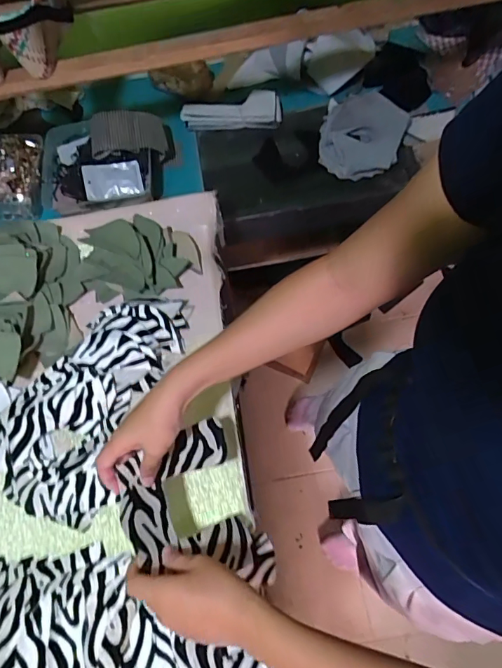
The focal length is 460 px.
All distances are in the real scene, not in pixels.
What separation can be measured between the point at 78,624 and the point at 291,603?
0.812 metres

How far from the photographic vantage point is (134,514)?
461 mm

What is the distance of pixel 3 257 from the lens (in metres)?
0.616

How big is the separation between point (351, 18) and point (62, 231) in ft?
1.767

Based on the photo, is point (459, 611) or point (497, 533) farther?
point (459, 611)

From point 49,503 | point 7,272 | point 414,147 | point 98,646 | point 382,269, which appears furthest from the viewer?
point 414,147

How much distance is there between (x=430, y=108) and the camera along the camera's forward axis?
35.99 inches

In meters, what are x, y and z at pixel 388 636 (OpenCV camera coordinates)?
(0.331, 0.730, 1.106)

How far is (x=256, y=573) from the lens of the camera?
50.7 centimetres

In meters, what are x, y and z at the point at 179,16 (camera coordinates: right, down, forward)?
(-0.128, -0.565, 0.814)

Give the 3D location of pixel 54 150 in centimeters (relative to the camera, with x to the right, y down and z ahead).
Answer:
(-37.8, -35.4, 88.0)

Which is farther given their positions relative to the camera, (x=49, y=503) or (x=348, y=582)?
(x=348, y=582)

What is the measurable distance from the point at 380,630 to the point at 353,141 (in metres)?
1.118

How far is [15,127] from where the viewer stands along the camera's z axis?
1008 mm

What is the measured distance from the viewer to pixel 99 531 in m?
0.543

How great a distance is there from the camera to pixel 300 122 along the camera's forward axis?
0.945m

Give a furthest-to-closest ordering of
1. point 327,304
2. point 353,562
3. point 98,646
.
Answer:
point 353,562, point 98,646, point 327,304

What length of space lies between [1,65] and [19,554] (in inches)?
26.28

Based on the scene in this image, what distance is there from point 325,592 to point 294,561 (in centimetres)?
10.5

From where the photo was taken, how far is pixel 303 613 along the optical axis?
1.142 meters

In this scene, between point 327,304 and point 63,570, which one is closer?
point 327,304

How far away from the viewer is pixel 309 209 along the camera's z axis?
0.846 metres

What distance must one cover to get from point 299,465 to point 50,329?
862 millimetres
